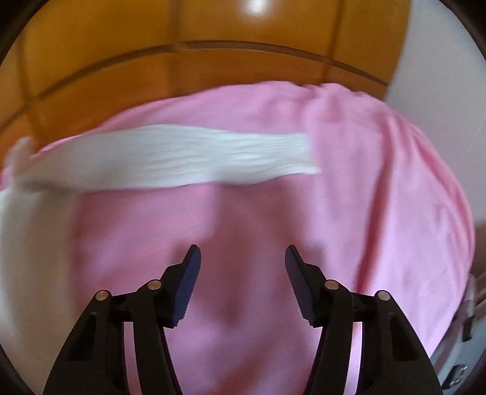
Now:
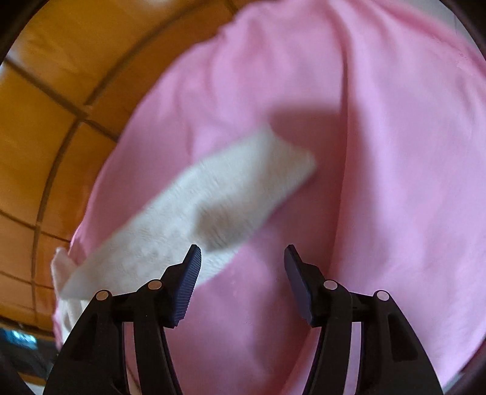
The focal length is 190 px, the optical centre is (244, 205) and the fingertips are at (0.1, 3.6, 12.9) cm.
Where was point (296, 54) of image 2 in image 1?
[358, 140]
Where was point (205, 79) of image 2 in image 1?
[295, 111]
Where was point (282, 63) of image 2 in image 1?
[347, 141]
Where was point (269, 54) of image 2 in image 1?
[342, 129]
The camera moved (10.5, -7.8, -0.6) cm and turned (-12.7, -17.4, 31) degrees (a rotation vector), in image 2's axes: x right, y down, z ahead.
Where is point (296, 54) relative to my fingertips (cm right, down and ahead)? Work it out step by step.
In image 1: (358, 140)
Lens distortion: too large to triangulate
Estimated depth ≈ 18.9 cm
Right of the camera ≈ 7.1 cm
Down from the camera ≈ -20.3 cm
From the fingertips = (right, down, depth) - fingertips = (7.1, -20.3, 18.9) - (0.1, 3.6, 12.9) = (7.0, -23.9, 6.0) cm
If I closed now, would that point be between the fingertips? no
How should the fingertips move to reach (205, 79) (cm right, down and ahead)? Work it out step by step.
In image 1: (295, 111)
Lens distortion: too large to triangulate
Estimated depth ≈ 24.3 cm
Right of the camera ≈ -5.9 cm
Down from the camera ≈ -19.5 cm
From the fingertips = (right, down, depth) - fingertips = (-5.9, -19.5, 24.3) - (0.1, 3.6, 12.9) = (-6.0, -23.1, 11.4) cm
If I closed now, would that point be between the fingertips? no
